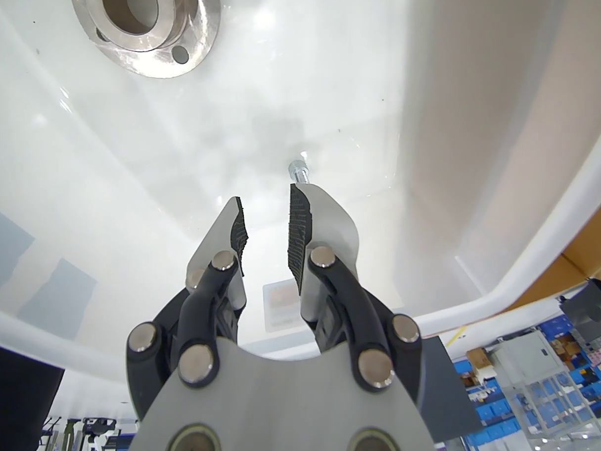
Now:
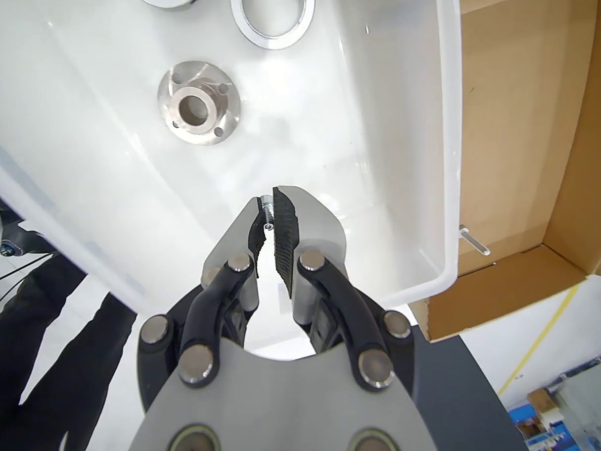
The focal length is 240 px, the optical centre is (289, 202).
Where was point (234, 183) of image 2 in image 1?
[205, 145]
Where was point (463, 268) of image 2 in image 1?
hidden
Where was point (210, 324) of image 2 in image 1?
on the gripper
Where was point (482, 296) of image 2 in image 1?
hidden
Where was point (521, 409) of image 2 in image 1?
[459, 363]
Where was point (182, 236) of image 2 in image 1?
[129, 214]
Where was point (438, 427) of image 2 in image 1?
hidden
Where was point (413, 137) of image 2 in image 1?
[529, 99]
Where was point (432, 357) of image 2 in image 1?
hidden
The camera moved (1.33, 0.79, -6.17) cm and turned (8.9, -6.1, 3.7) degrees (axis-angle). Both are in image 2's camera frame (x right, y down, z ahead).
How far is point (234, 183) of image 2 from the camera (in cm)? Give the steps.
In image 1: (205, 145)
Lens distortion: small
With the camera's turn undone = (205, 145) rotated by (-8.9, 6.1, -3.7) degrees = (232, 189)
Shift in y = 189 − 183 = 6 px, too small to triangulate
Depth by eye ≈ 20.9 cm
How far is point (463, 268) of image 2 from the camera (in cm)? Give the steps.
In image 1: hidden, so can't triangulate
Depth by eye ≈ 30.3 cm
